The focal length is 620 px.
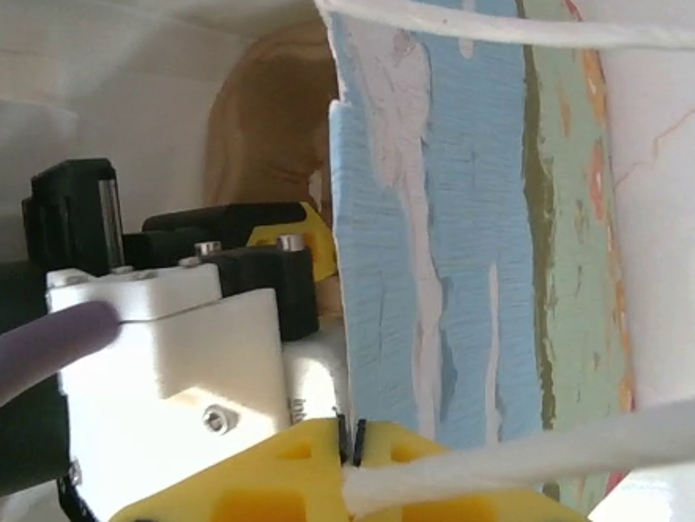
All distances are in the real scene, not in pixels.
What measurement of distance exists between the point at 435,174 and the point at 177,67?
6.37 inches

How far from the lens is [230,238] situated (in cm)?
16.8

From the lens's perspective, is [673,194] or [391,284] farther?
[673,194]

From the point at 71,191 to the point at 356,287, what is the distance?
0.083 m

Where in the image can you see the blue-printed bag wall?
(473,169)

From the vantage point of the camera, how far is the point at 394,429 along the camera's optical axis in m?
0.088

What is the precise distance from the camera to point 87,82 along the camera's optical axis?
0.720 ft

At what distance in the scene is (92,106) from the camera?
221 millimetres

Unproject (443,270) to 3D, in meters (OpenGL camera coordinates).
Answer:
(0.020, -0.002, -0.128)

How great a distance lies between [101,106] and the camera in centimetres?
22.4

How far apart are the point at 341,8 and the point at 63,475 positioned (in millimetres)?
128

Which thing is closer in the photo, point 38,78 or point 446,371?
point 446,371

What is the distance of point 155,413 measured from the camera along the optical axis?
12.5 centimetres

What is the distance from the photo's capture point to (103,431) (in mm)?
138

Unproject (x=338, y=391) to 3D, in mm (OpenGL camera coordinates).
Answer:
(-2, -22, -106)

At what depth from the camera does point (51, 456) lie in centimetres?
14.6

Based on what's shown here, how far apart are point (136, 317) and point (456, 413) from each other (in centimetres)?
6.6

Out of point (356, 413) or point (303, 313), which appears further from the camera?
point (303, 313)
